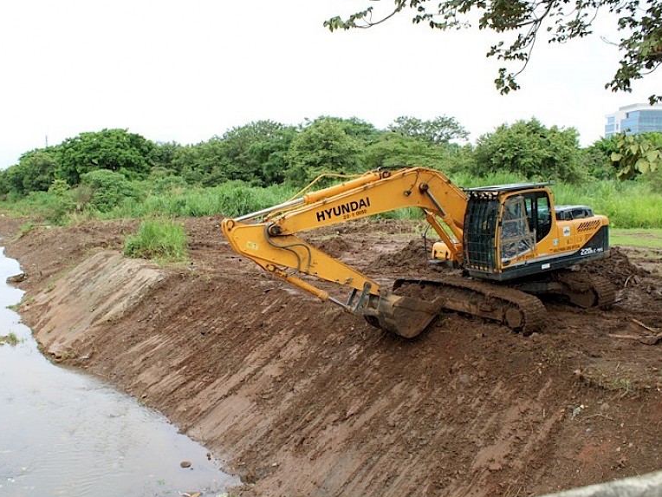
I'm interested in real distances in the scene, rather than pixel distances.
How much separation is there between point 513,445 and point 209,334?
6516mm

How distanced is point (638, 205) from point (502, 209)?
47.2 ft

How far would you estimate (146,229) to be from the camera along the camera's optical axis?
55.7 ft

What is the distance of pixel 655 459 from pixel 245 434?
5231 mm

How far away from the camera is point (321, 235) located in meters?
19.9

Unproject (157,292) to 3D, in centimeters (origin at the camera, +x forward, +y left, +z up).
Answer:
(1394, 385, -98)

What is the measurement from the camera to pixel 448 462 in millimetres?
6844

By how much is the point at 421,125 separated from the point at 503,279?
37.6 meters

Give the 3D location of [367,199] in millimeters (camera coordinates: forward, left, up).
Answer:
(8758, -507, 682)

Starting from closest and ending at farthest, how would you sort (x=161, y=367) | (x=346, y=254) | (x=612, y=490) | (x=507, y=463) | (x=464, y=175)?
(x=612, y=490) < (x=507, y=463) < (x=161, y=367) < (x=346, y=254) < (x=464, y=175)

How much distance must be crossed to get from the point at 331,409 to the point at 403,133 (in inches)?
1513

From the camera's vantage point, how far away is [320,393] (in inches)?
352

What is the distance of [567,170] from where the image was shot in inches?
1039

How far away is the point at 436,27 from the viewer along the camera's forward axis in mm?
10252

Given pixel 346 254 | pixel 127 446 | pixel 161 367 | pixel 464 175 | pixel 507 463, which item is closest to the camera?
pixel 507 463

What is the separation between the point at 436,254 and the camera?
37.1ft

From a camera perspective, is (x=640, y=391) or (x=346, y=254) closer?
(x=640, y=391)

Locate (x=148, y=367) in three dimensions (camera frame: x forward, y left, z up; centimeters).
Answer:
(1162, 337, -219)

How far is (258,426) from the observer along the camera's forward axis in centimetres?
894

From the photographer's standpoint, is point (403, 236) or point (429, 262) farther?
point (403, 236)

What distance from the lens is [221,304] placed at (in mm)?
12439

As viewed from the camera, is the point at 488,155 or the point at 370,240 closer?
the point at 370,240

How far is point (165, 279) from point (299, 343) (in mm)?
5185
